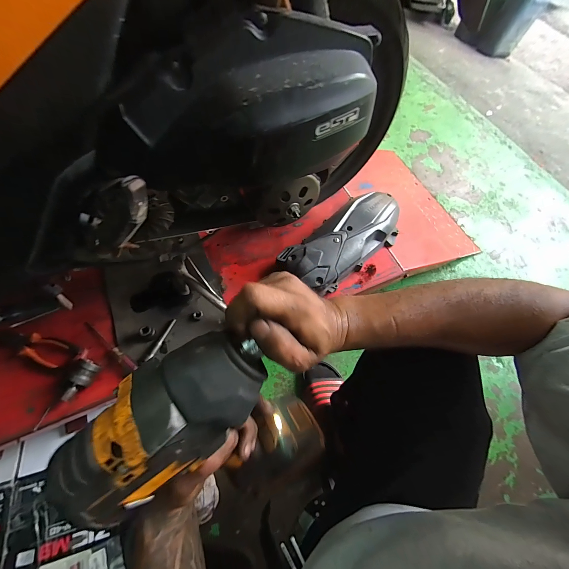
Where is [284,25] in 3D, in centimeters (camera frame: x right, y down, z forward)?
(0.0, -26.9, 27.0)

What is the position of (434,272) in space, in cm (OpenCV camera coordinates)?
(52.2, -4.2, 90.6)

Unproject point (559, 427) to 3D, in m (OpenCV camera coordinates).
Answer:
(0.220, 0.114, 0.208)

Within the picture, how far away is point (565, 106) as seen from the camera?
5.587 feet

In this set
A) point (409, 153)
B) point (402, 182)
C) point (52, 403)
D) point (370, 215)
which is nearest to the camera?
point (52, 403)

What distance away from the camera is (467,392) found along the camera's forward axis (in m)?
0.360

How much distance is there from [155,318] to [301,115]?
59.4 centimetres

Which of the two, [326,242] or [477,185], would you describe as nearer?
[326,242]

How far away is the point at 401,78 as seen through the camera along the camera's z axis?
519 mm

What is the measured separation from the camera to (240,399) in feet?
0.600

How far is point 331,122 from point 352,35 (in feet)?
0.349

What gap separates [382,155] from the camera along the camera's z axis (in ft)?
3.737

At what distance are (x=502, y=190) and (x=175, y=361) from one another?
1.435 meters

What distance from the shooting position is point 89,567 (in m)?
0.566

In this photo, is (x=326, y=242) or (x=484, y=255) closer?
(x=326, y=242)

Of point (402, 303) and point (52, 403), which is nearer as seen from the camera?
point (402, 303)

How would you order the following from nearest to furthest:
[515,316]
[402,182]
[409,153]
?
[515,316] < [402,182] < [409,153]

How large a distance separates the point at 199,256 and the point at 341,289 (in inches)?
15.89

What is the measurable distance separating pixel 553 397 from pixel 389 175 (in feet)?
3.301

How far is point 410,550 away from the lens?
0.727ft

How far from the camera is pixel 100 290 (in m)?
0.669

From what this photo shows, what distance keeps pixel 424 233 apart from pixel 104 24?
938mm

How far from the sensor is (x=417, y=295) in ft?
0.879
